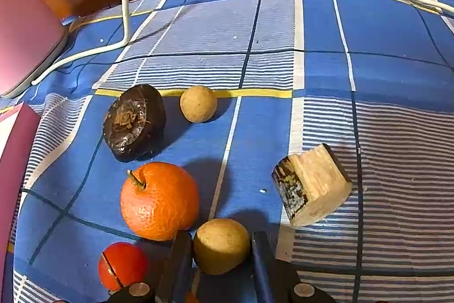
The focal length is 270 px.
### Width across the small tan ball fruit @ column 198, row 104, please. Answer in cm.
2.3 cm.

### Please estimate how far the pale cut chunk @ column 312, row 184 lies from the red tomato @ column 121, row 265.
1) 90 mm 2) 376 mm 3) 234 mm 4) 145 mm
1

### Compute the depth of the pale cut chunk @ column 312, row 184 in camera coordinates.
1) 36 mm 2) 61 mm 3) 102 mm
3

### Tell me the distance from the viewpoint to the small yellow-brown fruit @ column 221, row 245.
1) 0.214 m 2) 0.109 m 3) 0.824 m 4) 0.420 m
2

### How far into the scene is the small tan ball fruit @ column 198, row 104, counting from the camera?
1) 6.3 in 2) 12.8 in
1

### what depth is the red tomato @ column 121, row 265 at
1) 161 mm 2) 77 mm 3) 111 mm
3

